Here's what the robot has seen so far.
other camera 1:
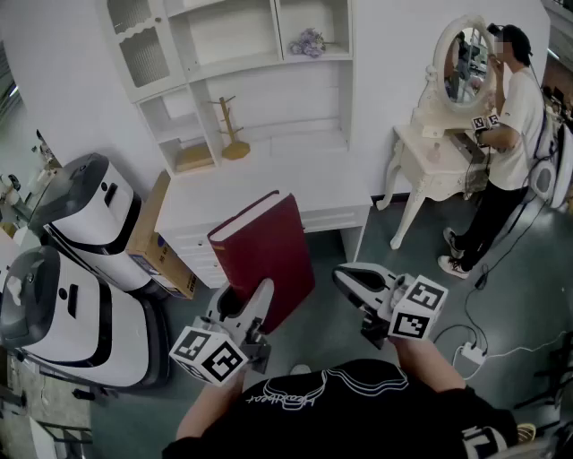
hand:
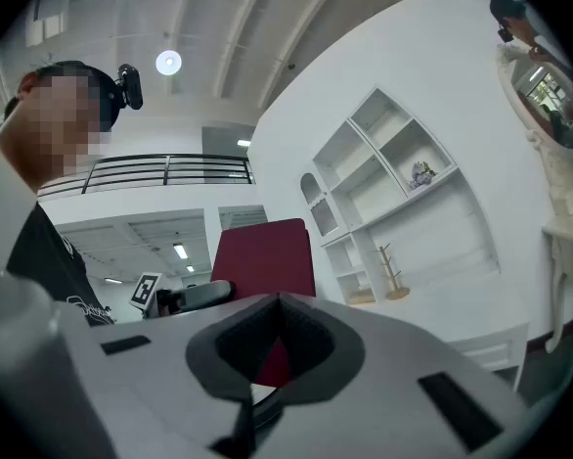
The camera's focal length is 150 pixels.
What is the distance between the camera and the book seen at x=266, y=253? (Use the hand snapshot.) approximately 8.6in
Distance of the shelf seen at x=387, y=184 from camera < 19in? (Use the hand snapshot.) no
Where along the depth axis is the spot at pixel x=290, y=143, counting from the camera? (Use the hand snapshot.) approximately 64.5in
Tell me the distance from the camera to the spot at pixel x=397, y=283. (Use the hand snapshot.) approximately 34.9in
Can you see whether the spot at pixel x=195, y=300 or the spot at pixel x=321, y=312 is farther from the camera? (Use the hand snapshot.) the spot at pixel x=195, y=300
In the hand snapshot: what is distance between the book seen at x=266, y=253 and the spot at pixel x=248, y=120 approximately 179.2in
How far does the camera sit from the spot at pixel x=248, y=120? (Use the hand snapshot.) approximately 135.6in
